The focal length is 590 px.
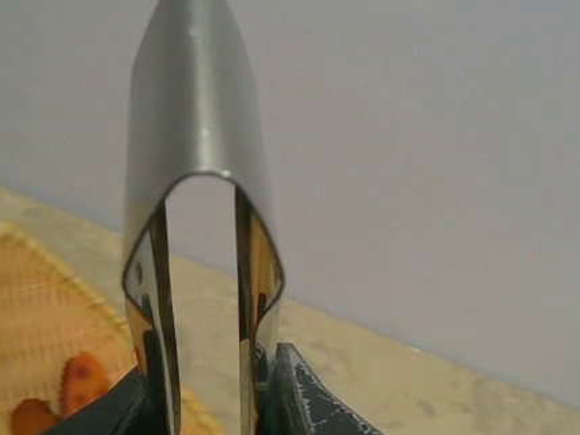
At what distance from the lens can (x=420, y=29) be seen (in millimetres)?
410

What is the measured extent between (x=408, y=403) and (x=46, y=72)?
1.480 feet

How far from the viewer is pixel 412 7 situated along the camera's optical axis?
40.0cm

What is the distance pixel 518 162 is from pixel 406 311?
0.202 meters

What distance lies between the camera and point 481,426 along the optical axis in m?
0.623

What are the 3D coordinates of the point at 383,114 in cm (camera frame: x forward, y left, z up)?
(45.8, -7.1, 7.8)

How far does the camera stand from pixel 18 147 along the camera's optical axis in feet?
1.587

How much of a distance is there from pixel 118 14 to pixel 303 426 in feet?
1.252

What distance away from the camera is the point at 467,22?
40.6 centimetres

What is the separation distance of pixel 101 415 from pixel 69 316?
370 mm

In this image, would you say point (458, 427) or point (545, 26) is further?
point (458, 427)

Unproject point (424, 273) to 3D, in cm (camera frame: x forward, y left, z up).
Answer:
(57.6, -13.0, -5.5)

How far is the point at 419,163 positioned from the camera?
0.489 m

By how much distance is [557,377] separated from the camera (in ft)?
2.256

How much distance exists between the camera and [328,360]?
0.573 metres

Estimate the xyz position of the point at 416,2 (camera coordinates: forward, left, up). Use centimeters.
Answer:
(39.7, -8.2, 14.0)

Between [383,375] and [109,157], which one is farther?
[383,375]

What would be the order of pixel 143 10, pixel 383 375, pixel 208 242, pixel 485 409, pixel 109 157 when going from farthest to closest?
pixel 485 409 > pixel 383 375 > pixel 208 242 > pixel 109 157 > pixel 143 10

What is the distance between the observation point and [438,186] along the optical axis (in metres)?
0.505

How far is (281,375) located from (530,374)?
2.133 ft

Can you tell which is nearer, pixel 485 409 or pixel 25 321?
pixel 25 321

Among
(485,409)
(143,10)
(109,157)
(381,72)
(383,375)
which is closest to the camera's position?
(143,10)

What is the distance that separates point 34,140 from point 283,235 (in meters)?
0.231
